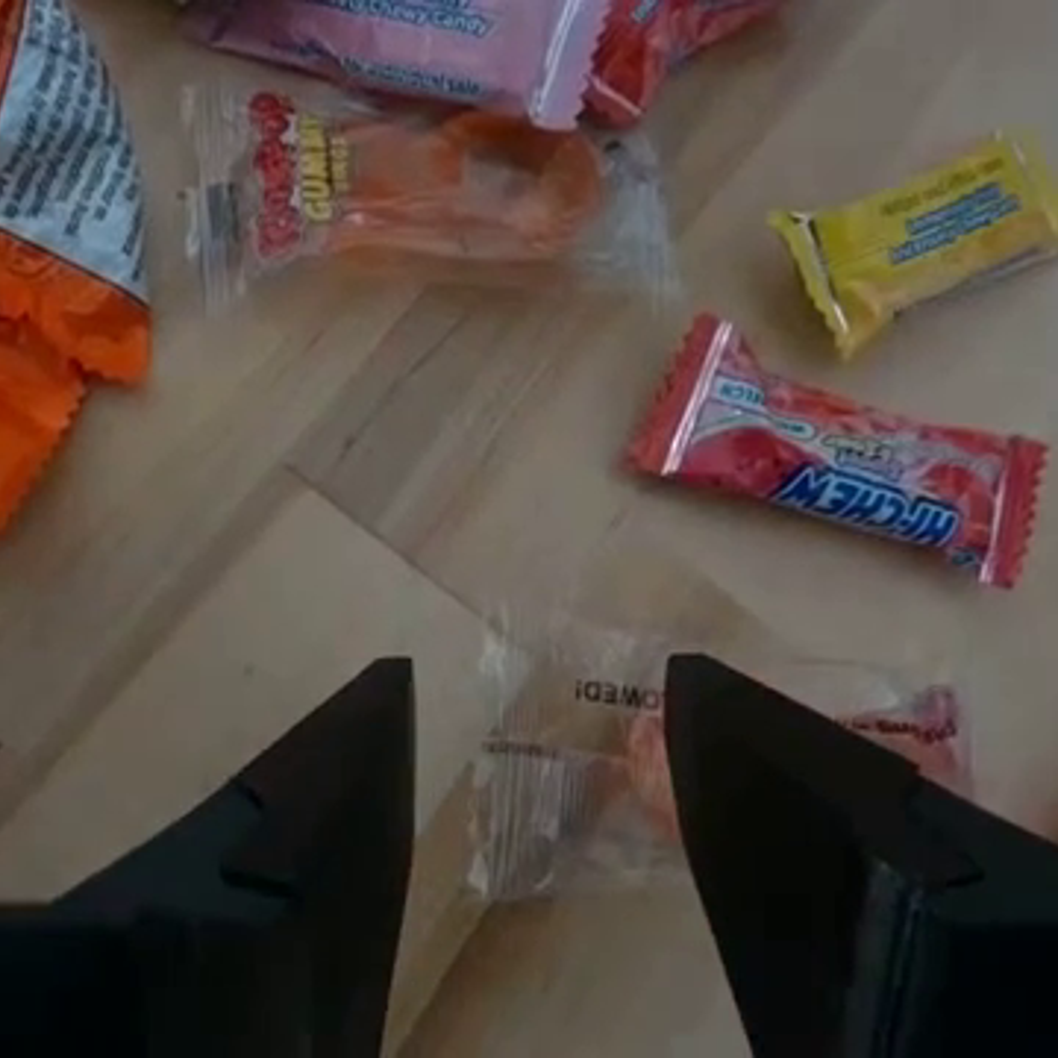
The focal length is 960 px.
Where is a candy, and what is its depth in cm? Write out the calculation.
Position in the image: (750, 436)
Opposite edges: (663, 388), (1031, 509)
Apparent size = √((1031 − 663)² + (509 − 388)²) = 387 px
True size ≈ 6.0 cm
Distance from the camera = focal length × true size ÷ apparent size = 960 × 6.0 ÷ 387 = 14.9 cm
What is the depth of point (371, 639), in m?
0.130
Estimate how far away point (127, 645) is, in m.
0.125
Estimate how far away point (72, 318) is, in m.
0.126
